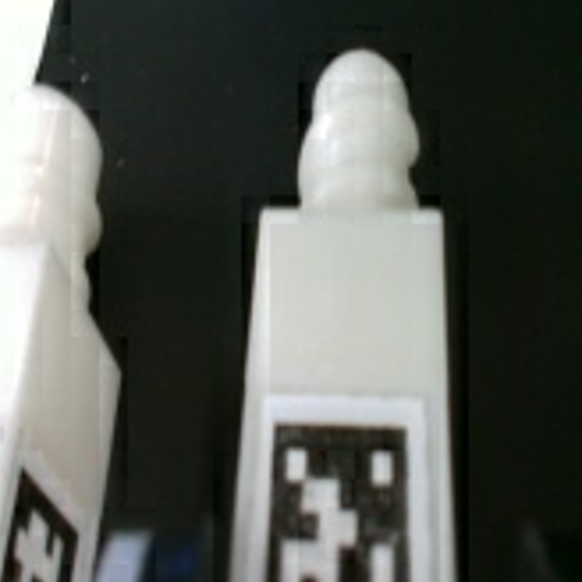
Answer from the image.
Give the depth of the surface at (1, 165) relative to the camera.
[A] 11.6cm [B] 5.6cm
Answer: [A] 11.6cm
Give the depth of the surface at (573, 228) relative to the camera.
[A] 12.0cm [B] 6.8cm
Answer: [A] 12.0cm
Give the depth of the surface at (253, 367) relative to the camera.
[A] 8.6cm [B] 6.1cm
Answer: [A] 8.6cm
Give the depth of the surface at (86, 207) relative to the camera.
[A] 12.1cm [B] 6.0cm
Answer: [A] 12.1cm
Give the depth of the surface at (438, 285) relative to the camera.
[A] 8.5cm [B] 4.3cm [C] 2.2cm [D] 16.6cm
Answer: [A] 8.5cm
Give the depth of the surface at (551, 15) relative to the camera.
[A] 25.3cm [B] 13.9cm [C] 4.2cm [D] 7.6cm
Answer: [B] 13.9cm
